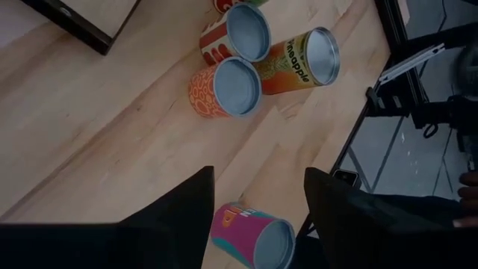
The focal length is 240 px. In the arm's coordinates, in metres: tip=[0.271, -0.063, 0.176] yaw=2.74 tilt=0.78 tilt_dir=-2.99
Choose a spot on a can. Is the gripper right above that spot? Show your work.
Can: at (234, 36)
Where the gripper would land: (136, 160)
Gap right in the image ≈ 0.081 m
Gap up in the image ≈ 0.132 m
Image right, in the arm's axes = (cos(yaw), sin(yaw)) = (cos(2.74), sin(2.74)) = (-0.920, 0.391)
Image up, in the arm's axes = (-sin(yaw), cos(yaw)) = (-0.391, -0.920)
Move = gap right · image right + gap up · image up = 0.081 · (-0.920, 0.391) + 0.132 · (-0.391, -0.920) = (-0.126, -0.090) m
Target = tip + move = (0.271, -0.063) + (-0.126, -0.090) = (0.145, -0.153) m
Distance to move = √((-0.126)² + (-0.090)²) = 0.155 m
Lined up (within 0.02 m)? 0.155 ≥ 0.02, so no
